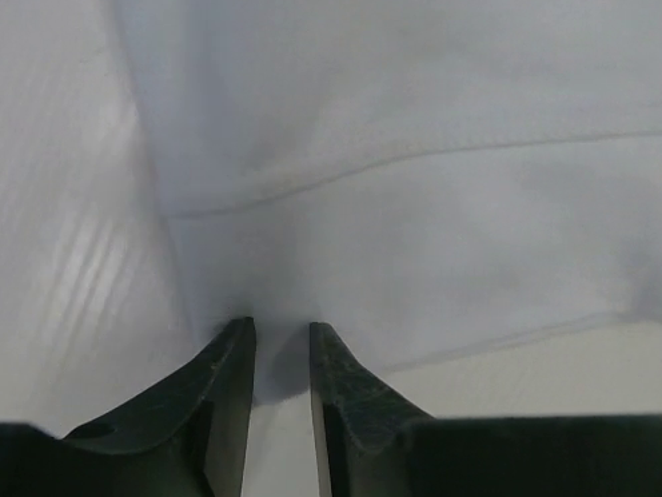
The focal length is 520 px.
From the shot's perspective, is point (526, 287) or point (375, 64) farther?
point (526, 287)

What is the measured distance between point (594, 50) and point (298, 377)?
0.405 ft

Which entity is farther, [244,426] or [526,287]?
[526,287]

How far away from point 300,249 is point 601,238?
94mm

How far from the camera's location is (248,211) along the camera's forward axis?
139 millimetres

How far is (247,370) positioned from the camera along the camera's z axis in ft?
0.444

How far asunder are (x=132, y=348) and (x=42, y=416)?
34mm

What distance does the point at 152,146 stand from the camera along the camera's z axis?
129mm

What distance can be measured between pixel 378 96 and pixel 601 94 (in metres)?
0.065

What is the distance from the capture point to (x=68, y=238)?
0.428ft

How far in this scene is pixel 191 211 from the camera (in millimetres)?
136

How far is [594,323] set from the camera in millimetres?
175

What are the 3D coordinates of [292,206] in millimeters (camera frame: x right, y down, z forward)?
(-10, -11, 141)

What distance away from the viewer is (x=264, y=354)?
0.152 m

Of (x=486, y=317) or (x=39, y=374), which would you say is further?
(x=486, y=317)

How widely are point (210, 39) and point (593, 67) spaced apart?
103mm

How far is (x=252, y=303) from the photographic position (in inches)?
5.77

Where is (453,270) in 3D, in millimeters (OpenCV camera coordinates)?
(36, 7, 158)

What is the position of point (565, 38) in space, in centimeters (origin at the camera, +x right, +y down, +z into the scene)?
(6.2, -5.6, 14.4)

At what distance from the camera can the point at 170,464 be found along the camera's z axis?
0.058 meters
